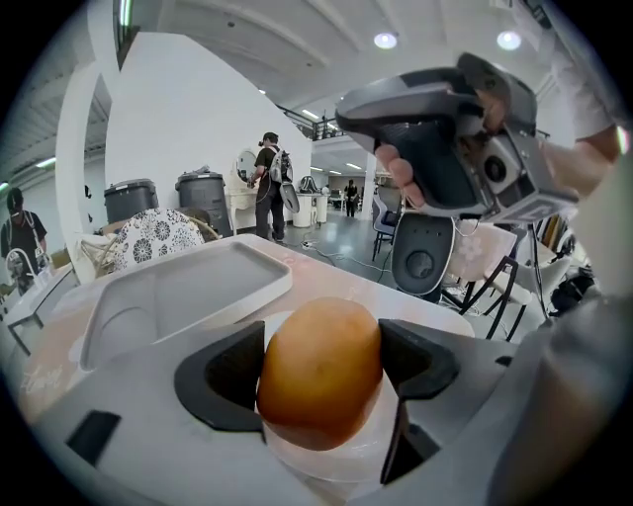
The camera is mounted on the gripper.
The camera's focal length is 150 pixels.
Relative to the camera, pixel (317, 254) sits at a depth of two hundred three centimetres.
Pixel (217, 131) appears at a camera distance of one hundred seventy centimetres.
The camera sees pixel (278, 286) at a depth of twenty centimetres.
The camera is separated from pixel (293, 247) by two hundred twenty-three centimetres.
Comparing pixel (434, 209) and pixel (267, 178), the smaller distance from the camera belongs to pixel (434, 209).
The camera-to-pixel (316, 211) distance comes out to three hundred ninety-four centimetres.
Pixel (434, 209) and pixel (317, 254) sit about one hundred ninety-four centimetres from each other.
